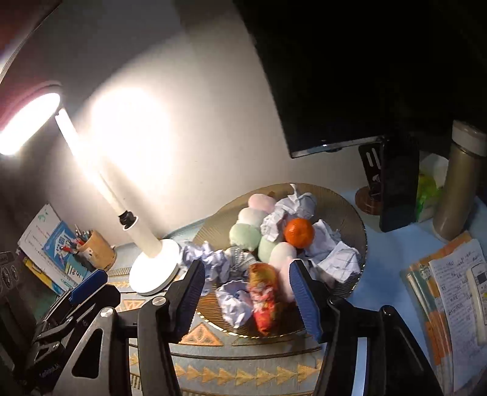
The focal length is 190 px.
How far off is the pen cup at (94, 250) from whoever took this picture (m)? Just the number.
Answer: 0.428
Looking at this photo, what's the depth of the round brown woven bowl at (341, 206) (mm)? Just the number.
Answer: 263
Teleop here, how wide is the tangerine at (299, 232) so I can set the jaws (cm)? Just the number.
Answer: 4.0
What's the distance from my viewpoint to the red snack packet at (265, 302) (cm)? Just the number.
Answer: 19.1
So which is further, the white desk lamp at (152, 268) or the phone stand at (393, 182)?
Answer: white desk lamp
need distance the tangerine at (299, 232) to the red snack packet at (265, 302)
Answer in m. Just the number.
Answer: 0.092
